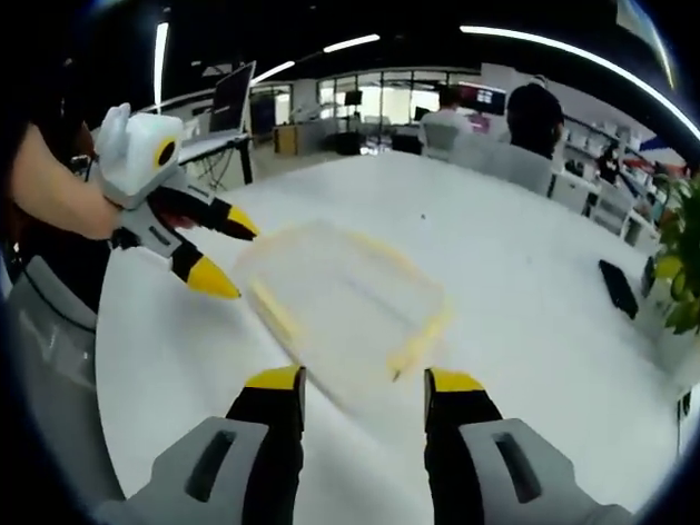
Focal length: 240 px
Estimate the real-world distance between the point at (558, 206) and the point at (208, 98). (in centimetres)
Answer:
~674.8 cm
nearer the camera? the point at (558, 206) or the point at (525, 383)
Answer:
The closer one is the point at (525, 383).
nearer the camera? the point at (479, 393) or the point at (164, 220)
Answer:
The point at (479, 393) is nearer.
Please compute the straight-line distance between the point at (385, 308) and the point at (479, 393). (in centimetres)
Answer:
Roughly 16.9 cm in a straight line.
Please report the distance between the lens and the point at (242, 91). (in centimetres)
Answer:
Around 50.8 cm.
What's the length of the vector from the point at (242, 91) to the point at (525, 383), in centimetres?
Answer:
Roughly 85.9 cm.
Compared with the point at (385, 308), is the point at (208, 98) farther from the camera?
Answer:
yes
